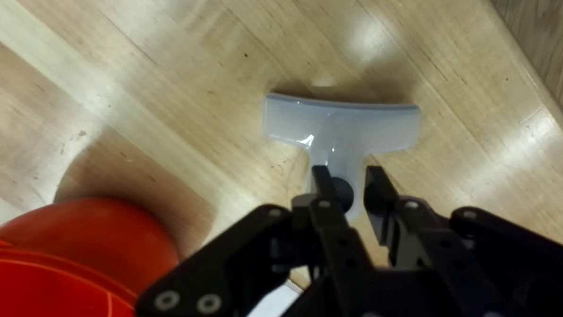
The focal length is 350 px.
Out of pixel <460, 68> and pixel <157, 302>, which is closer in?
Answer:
pixel <157, 302>
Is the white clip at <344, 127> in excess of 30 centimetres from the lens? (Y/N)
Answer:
N
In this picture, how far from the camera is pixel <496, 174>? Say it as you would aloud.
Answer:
twenty-three centimetres
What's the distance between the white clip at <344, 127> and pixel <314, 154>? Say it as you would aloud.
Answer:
two centimetres
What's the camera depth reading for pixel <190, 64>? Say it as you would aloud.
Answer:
twenty centimetres
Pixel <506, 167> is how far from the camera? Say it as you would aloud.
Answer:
twenty-two centimetres
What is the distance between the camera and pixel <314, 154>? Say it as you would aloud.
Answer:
twenty centimetres
